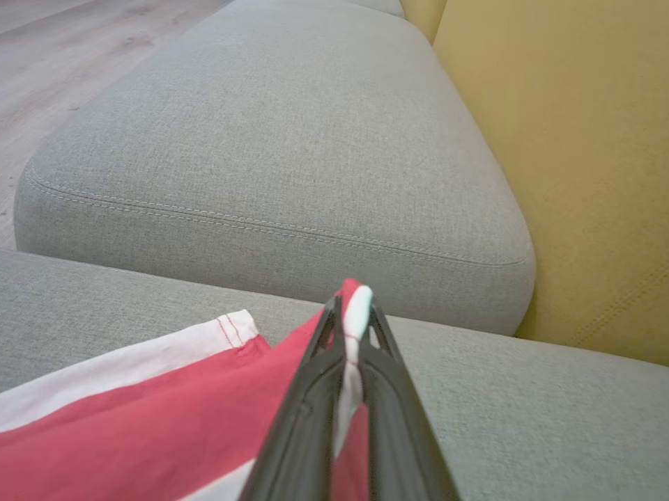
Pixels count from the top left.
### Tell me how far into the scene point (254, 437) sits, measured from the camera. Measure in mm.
Somewhere near 131 mm.

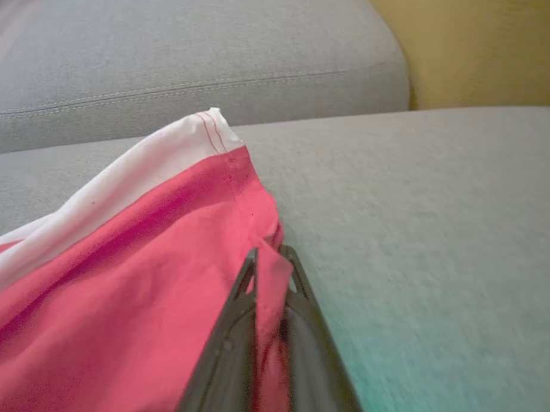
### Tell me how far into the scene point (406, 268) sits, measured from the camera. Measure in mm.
Somewhere near 140 mm.

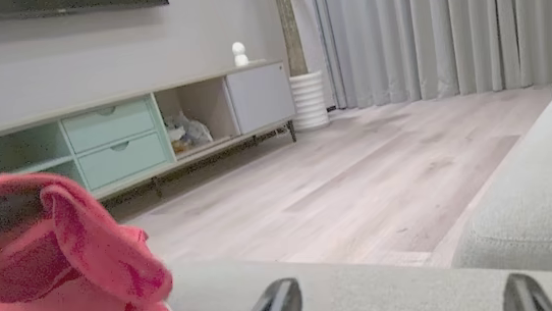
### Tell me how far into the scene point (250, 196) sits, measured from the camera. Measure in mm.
Somewhere near 2290 mm.

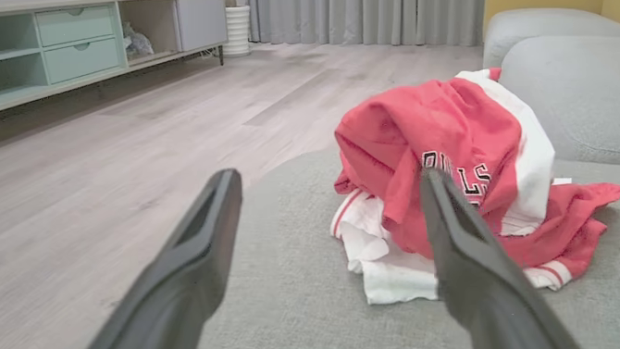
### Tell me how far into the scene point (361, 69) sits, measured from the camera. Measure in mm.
Somewhere near 2811 mm.

